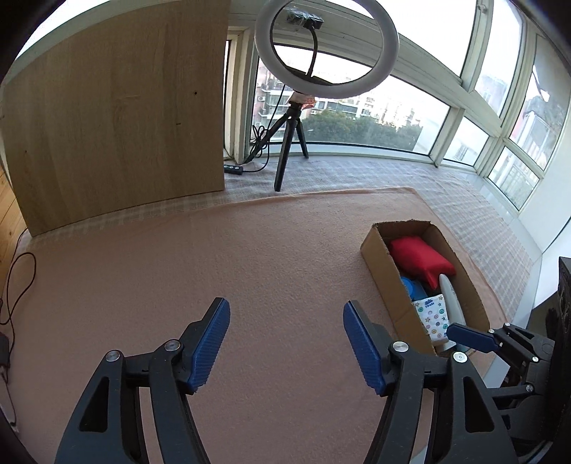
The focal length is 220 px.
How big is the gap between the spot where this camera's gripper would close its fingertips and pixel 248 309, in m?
0.153

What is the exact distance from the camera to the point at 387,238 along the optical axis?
37.0 centimetres

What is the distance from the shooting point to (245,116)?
438 mm

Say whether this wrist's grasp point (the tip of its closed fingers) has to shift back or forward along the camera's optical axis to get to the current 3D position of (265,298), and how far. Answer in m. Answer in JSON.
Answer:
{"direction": "forward", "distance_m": 0.150}

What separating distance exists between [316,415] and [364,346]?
18.4 cm

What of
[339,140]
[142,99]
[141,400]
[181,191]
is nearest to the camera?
[141,400]

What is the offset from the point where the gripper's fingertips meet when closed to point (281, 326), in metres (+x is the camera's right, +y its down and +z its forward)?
(-0.007, 0.068, 0.128)

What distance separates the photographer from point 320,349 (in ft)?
0.804

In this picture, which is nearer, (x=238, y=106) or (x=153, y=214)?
(x=153, y=214)

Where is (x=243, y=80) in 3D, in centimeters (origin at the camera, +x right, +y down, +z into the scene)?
(-9.2, -34.6, 36.7)

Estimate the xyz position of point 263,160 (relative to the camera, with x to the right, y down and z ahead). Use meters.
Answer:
(-0.058, -0.211, 0.529)

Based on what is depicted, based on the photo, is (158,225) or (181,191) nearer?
(158,225)

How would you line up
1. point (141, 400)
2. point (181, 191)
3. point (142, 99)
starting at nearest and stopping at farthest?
point (141, 400)
point (142, 99)
point (181, 191)

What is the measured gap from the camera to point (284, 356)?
233mm

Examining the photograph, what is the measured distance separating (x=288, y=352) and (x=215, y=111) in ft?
1.341

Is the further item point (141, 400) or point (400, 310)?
point (400, 310)

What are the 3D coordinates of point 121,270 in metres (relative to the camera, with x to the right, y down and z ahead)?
(-0.250, 0.042, 0.261)

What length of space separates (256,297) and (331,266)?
12.5cm

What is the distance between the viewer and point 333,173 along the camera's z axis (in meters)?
0.540

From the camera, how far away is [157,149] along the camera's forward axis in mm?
335

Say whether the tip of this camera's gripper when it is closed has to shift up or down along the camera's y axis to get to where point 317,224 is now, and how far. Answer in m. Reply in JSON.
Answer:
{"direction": "up", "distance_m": 0.069}

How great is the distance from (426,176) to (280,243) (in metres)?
0.698

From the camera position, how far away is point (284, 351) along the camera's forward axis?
0.238 m

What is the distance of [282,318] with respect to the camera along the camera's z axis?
0.265 m

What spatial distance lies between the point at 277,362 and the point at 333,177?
0.443 m

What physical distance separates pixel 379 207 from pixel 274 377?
1.359 feet

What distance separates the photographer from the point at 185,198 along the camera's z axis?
0.387 meters
